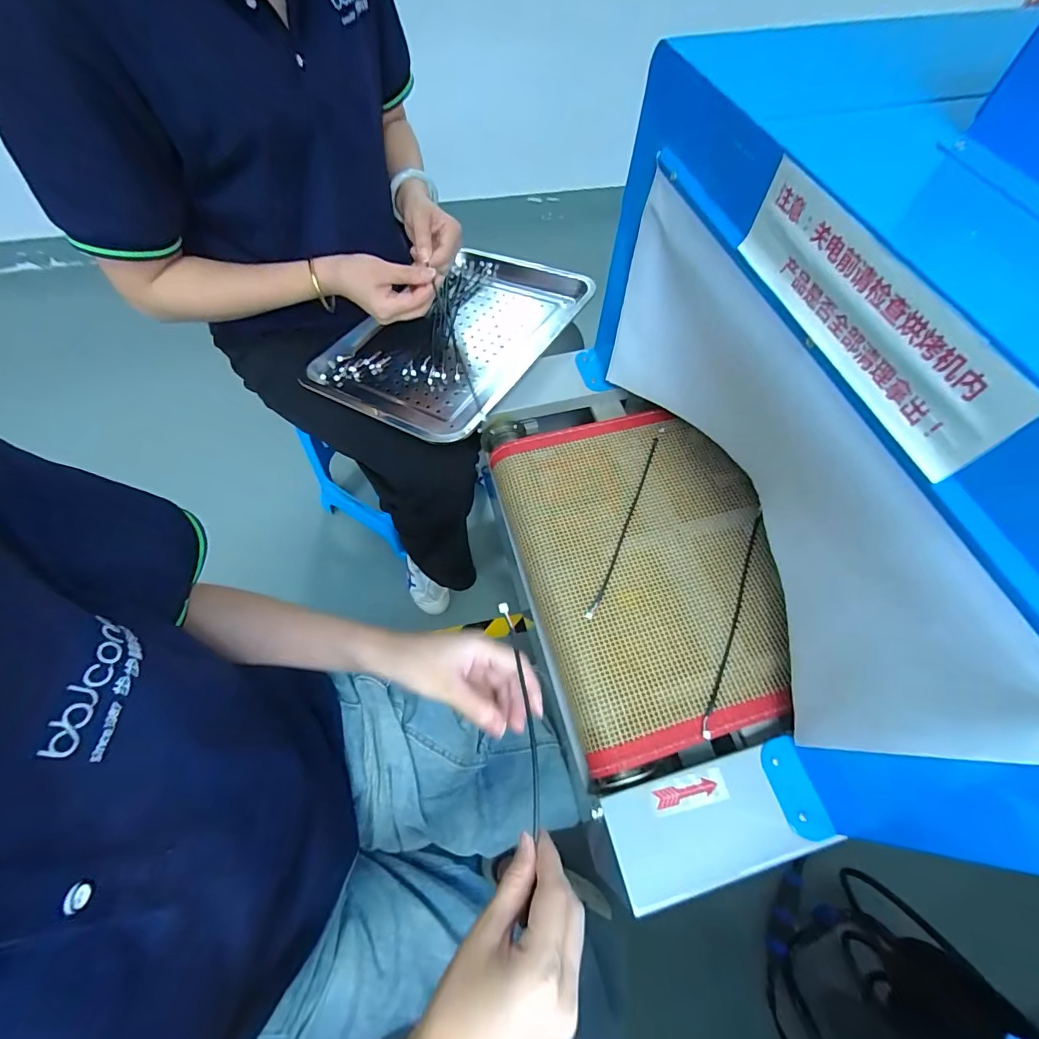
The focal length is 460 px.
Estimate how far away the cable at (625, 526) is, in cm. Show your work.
Opposite edges: (660, 435), (588, 620)
Actual span: about 23.7 cm
Apparent span = sqrt((660 - 588)^2 + (620 - 435)^2) = 199 px
Distance from the camera = focal length * actual span / apparent span = 460 * 23.7 / 199 = 54.8 cm
